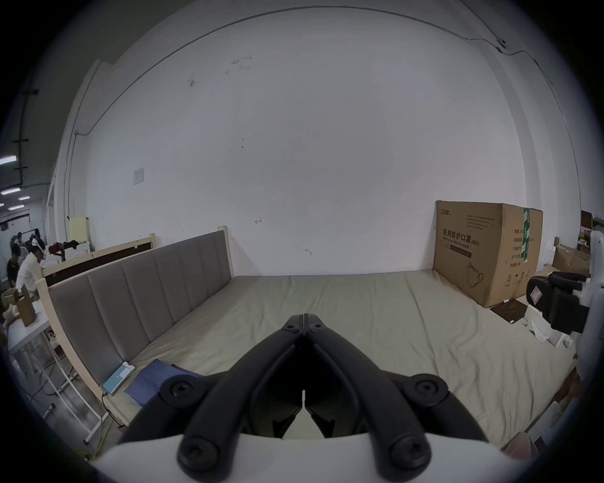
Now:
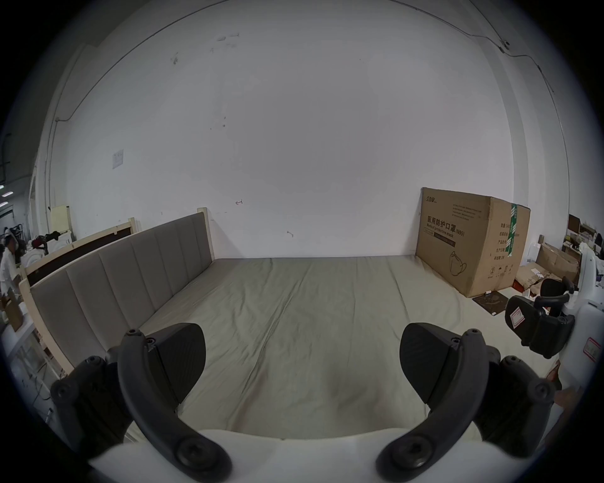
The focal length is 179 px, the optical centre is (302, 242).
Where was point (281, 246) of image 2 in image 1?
[300, 264]
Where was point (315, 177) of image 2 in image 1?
[331, 195]
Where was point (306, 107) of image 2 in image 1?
[320, 127]
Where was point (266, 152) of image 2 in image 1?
[284, 173]
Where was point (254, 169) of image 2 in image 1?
[273, 189]
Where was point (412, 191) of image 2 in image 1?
[427, 205]
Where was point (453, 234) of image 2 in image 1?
[469, 245]
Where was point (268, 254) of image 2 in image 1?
[286, 272]
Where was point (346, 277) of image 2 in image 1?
[364, 293]
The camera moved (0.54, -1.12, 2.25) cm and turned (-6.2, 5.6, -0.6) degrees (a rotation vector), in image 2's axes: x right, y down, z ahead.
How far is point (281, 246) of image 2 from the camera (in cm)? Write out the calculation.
Same point in image 1: (300, 264)
Lens distortion: small
Without the rotation = (300, 264) rotated by (6.2, -5.6, 0.6) degrees = (282, 244)
Disparity in y = 244 − 246 = -2 px, too small to triangulate
Depth by eye ≈ 119.2 cm
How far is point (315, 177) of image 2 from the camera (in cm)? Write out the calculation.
Same point in image 1: (331, 195)
Lens distortion: small
Without the rotation = (331, 195) rotated by (6.2, -5.6, 0.6) degrees = (315, 174)
Disparity in y = 174 − 177 = -3 px, too small to triangulate
Depth by eye ≈ 105.0 cm
